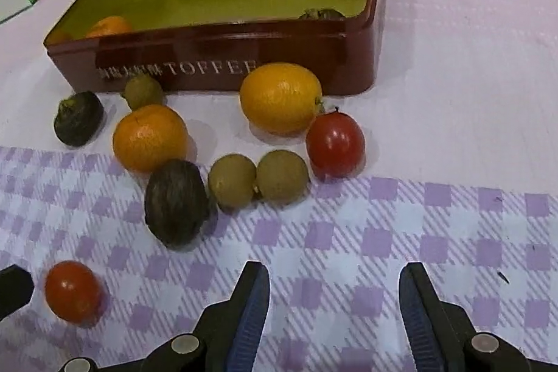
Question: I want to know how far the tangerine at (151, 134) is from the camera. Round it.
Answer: Around 7 in.

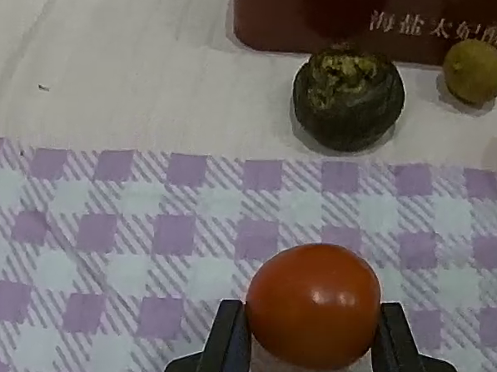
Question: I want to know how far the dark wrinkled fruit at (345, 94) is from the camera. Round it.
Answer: Around 6 in.

